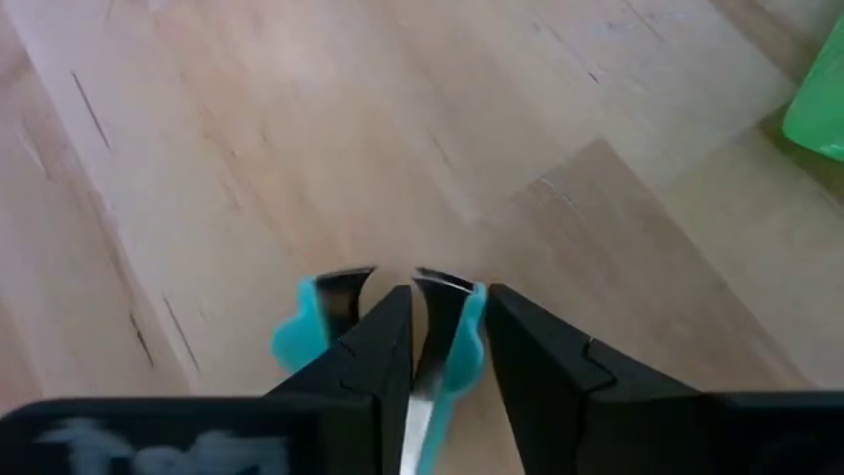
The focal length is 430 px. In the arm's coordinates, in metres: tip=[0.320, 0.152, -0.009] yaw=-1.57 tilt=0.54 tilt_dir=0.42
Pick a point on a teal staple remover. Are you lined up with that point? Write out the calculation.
Teal staple remover: pixel (449, 346)
Spot straight below the gripper: (461, 308)
Error right in the picture ≈ -0.002 m
Error up in the picture ≈ -0.009 m
Picture right, in the arm's axes = (cos(yaw), sin(yaw)) = (cos(-1.57), sin(-1.57)) = (0.001, -1.000)
Picture up, in the arm's axes = (-sin(yaw), cos(yaw)) = (1.000, 0.001)
Move = error right × picture right + error up × picture up = -0.002 × (0.001, -1.000) + (-0.009) × (1.000, 0.001) = (-0.009, 0.002) m
Target = tip + move = (0.320, 0.152) + (-0.009, 0.002) = (0.311, 0.154) m
Length of the move = √((-0.009)² + 0.002²) = 0.009 m
Lined up (within 0.02 m)? 0.009 < 0.02, so yes
